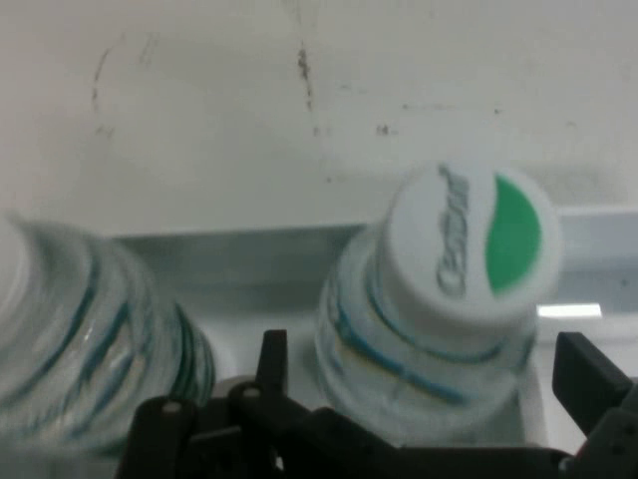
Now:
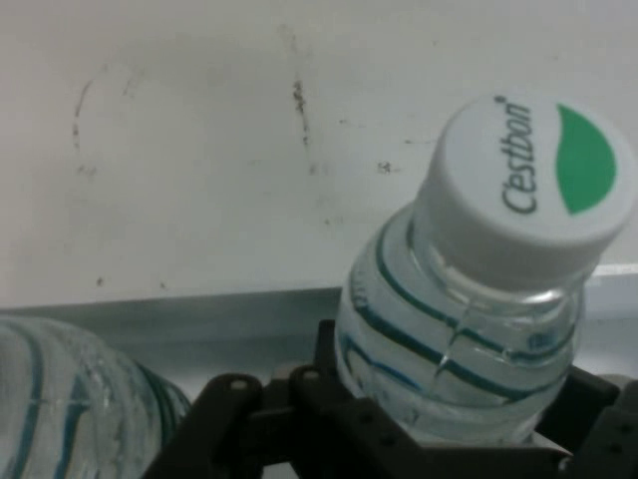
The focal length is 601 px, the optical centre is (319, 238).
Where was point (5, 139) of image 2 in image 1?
[20, 99]
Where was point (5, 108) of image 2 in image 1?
[20, 71]
